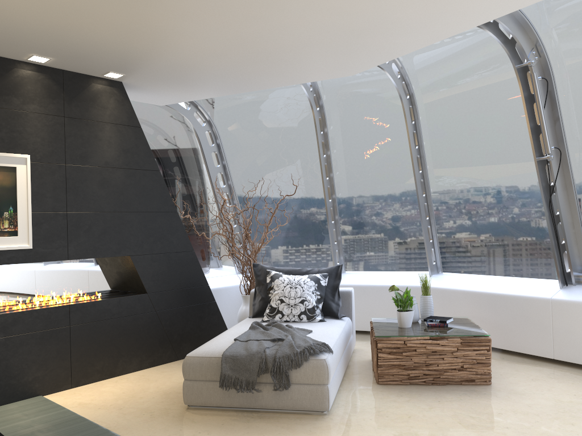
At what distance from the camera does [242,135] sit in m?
6.93

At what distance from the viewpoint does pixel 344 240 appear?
269 inches

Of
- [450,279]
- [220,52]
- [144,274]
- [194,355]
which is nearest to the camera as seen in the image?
[194,355]

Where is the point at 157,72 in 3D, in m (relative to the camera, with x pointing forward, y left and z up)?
(4.79, 1.27, 1.38)

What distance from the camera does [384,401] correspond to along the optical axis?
155 inches

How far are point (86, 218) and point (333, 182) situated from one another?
10.4 feet

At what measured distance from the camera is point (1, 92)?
4206mm

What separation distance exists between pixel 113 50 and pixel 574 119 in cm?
412

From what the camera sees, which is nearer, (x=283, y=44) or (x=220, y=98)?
(x=283, y=44)

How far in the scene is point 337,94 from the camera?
6.18 meters

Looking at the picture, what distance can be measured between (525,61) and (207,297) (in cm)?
405

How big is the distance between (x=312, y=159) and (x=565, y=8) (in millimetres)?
3321

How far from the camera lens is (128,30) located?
3.77 metres

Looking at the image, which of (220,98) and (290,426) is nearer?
(290,426)

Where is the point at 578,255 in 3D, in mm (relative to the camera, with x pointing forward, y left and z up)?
(4922, -2811, -364)

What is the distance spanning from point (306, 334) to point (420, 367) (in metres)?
1.01

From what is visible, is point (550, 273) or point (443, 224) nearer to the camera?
point (550, 273)

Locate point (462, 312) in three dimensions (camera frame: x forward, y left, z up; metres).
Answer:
(5.58, -1.90, -1.05)

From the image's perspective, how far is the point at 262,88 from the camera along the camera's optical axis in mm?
5466

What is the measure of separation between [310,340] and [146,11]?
8.95 ft

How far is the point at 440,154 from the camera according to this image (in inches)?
233

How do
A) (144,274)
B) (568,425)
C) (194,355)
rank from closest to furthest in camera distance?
(568,425)
(194,355)
(144,274)

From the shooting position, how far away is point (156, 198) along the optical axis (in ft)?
17.3
